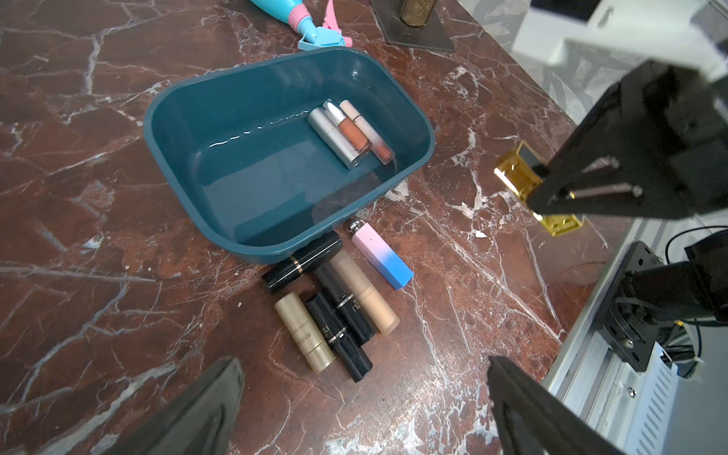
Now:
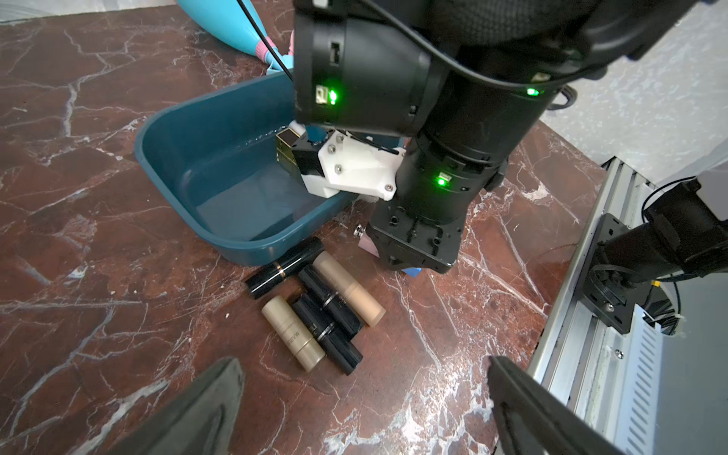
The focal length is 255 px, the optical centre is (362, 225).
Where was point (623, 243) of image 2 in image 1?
[654, 278]
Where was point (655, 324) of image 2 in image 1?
[672, 365]
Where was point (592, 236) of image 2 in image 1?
[620, 263]
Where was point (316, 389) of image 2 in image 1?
[322, 391]
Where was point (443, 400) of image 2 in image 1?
[447, 417]
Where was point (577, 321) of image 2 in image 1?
[592, 352]
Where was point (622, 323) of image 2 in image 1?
[639, 361]
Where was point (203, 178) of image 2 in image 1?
[224, 155]
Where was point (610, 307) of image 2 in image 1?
[629, 343]
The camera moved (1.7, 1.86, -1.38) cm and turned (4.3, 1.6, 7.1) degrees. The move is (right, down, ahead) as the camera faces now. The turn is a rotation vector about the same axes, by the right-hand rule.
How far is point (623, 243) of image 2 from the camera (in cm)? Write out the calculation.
Match in image 1: (654, 278)
Lens distortion: small
Without the rotation = (654, 278) rotated by (-4.3, -1.6, -7.1) degrees = (647, 261)
Parallax in x = 647 - 623 = 24 px
Pixels from centre = 647 - 362 = 285 px
Depth = (focal length * move right - pixels from centre * move ahead) / parallax = (255 * 1.7 - 285 * (-1.38)) / 24 = (433.5 - (-393.3)) / 24 = 826.8 / 24 = 34.4 cm
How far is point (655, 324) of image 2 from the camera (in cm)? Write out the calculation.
Match in image 1: (672, 365)
Lens distortion: small, but non-square pixels can throw off triangulation
Depth: about 34.7 cm
